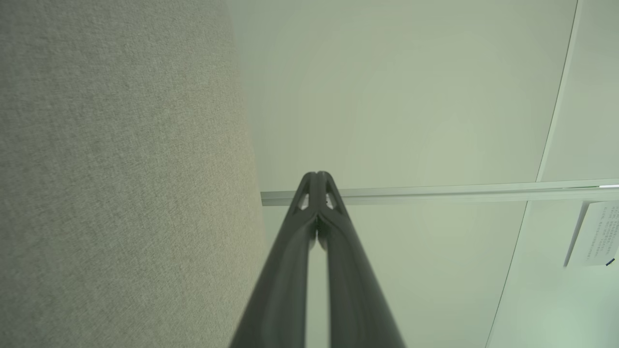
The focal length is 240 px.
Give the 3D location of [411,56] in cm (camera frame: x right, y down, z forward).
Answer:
(30.0, -32.5, 68.8)

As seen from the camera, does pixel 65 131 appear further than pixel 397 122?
No

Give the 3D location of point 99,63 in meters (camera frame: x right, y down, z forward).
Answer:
(-0.144, -0.071, 0.154)

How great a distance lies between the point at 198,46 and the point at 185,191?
17.8cm

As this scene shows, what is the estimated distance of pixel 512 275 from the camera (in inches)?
37.40

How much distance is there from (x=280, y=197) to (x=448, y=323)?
3.230 feet

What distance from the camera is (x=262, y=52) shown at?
0.71m

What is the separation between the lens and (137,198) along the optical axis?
0.592 feet

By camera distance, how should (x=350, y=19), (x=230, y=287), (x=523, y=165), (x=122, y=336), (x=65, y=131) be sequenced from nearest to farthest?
(x=65, y=131)
(x=122, y=336)
(x=230, y=287)
(x=350, y=19)
(x=523, y=165)

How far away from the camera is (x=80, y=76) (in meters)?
0.14

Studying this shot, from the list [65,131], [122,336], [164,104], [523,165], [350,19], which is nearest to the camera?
[65,131]

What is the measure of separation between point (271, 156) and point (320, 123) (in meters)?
0.20

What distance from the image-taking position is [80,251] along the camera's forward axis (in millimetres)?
138

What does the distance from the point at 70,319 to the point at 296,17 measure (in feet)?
2.49

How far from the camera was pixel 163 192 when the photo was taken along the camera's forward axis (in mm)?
208

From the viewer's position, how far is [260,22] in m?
0.68

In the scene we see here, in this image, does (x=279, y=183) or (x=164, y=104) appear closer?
(x=164, y=104)

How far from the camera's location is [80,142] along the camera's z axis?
140 mm

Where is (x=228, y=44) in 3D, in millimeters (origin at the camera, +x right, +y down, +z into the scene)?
(-134, -198, 379)

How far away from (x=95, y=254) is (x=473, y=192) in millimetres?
994

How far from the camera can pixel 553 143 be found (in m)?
0.75

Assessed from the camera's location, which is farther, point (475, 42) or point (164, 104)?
point (475, 42)

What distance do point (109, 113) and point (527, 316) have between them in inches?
62.90
